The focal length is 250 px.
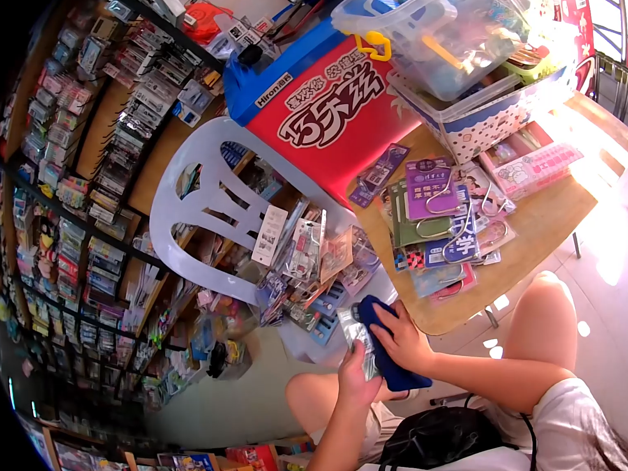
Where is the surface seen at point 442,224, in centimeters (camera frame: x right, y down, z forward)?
(18.0, -1.6, 32.5)

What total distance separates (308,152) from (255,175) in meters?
0.62

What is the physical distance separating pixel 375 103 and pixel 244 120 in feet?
0.86

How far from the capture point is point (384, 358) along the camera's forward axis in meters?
0.36

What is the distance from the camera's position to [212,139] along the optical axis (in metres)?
0.59

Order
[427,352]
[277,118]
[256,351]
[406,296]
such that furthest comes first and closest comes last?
[256,351] → [277,118] → [406,296] → [427,352]

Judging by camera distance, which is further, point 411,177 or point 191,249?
point 191,249

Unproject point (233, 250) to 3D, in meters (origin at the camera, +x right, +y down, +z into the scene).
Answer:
(-0.486, 0.087, 1.471)

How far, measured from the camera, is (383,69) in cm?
40.0

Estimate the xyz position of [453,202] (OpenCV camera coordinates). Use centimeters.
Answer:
(20.2, -4.9, 32.9)

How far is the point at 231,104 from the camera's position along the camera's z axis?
1.461 feet

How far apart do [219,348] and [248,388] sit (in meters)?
0.35

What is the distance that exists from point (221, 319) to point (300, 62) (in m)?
1.66

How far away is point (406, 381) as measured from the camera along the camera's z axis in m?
0.35

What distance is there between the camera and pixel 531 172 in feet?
0.87

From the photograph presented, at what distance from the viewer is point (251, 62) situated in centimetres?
50.1

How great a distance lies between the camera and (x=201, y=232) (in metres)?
1.36

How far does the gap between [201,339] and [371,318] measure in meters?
1.68

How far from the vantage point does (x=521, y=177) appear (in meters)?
0.28

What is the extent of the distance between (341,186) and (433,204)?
0.30 meters

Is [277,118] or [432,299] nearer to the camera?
[432,299]

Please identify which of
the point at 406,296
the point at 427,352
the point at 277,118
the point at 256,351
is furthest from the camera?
the point at 256,351
